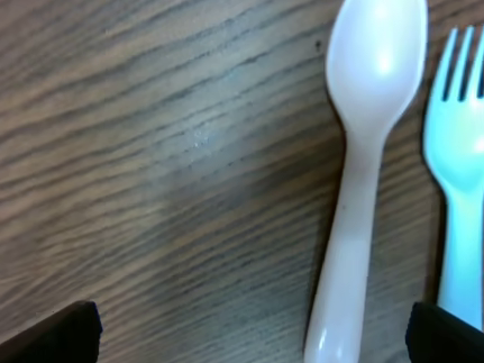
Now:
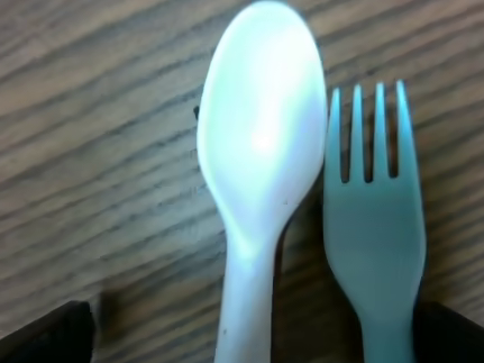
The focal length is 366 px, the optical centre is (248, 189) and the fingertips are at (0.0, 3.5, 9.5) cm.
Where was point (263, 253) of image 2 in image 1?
[375, 150]
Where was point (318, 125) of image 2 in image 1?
[422, 54]
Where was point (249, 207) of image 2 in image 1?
[369, 115]
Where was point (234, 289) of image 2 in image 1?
[352, 177]
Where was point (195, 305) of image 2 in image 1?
[309, 194]
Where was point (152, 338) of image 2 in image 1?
[277, 218]
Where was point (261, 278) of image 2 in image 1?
[373, 168]
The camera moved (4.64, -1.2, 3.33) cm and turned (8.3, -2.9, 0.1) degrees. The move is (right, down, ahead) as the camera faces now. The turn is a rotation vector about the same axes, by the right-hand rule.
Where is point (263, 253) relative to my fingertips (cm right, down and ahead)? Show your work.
In image 1: (375, 150)
Lens distortion: small
Corrected for the turn = (375, 150) rotated by (-8.3, 2.9, -0.1) degrees = (395, 203)
Shift in x = 395 - 263 = 132 px
Pixels from centre = 395 - 248 = 147 px
Depth = (focal length × move right - pixels from centre × move ahead) / shift = (366 × 4.64 - 147 × 3.33) / 132 = (1698.24 - 489.51) / 132 = 1208.73 / 132 = 9.2 cm
Right of the camera = (x - centre x) × depth / focal length = (263 - 248) × 9.2 / 366 = 0.4 cm
Down from the camera = (y - centre y) × depth / focal length = (253 - 189) × 9.2 / 366 = 1.6 cm
From the fingertips = (right, down, depth) - fingertips = (0.4, 1.6, 9.2) - (0.0, 3.5, 9.5) = (0.4, -1.9, -0.3) cm
Between the fingers? no
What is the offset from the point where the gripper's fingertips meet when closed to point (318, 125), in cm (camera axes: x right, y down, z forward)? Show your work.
In image 1: (422, 54)
Lens distortion: small
Corrected for the turn = (422, 54) rotated by (-8.3, 2.9, -0.1) degrees = (437, 109)
Shift in x = 437 - 318 = 119 px
Pixels from centre = 437 - 248 = 189 px
Depth = (focal length × move right - pixels from centre × move ahead) / shift = (366 × 4.64 - 189 × 3.33) / 119 = (1698.24 - 629.37) / 119 = 1068.87 / 119 = 9.0 cm
Right of the camera = (x - centre x) × depth / focal length = (318 - 248) × 9.0 / 366 = 1.7 cm
Down from the camera = (y - centre y) × depth / focal length = (125 - 189) × 9.0 / 366 = -1.6 cm
From the fingertips = (right, down, depth) - fingertips = (1.7, -1.6, 9.0) - (0.0, 3.5, 9.5) = (1.7, -5.1, -0.5) cm
Between the fingers? no
